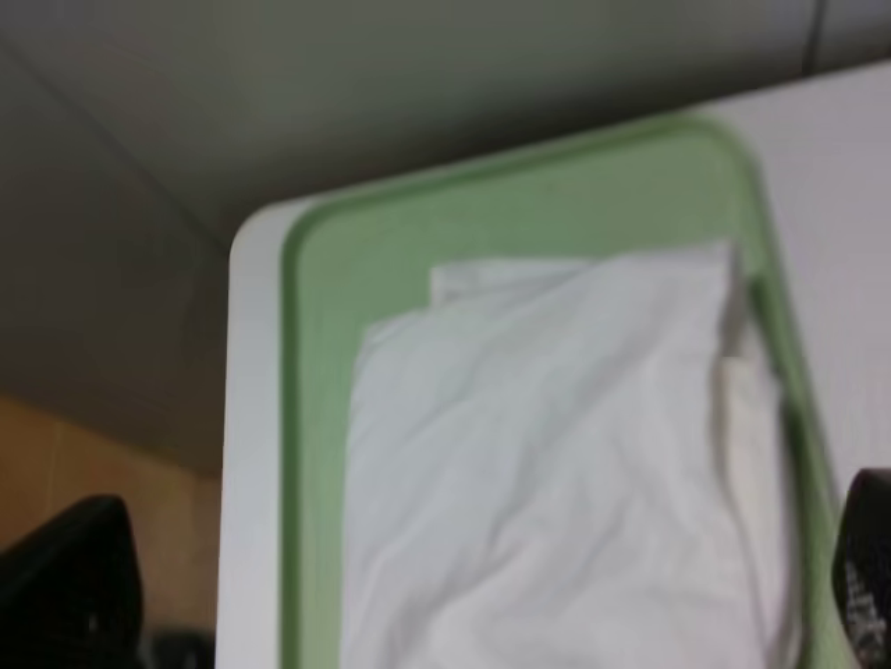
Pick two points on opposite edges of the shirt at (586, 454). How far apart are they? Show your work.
Real span ≈ 20.5 cm
Edges: (347, 454), (787, 454)
Apparent span = 787 − 347 = 440 px
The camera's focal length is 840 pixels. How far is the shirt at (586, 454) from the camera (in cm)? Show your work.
Depth = focal length × real span / apparent span = 840 × 20.5 / 440 = 39.1 cm
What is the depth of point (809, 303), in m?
0.40
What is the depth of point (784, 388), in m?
0.39
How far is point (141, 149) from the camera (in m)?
0.51
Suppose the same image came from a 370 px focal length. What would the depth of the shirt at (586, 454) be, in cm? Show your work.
Depth = focal length × real span / apparent span = 370 × 20.5 / 440 = 17.2 cm
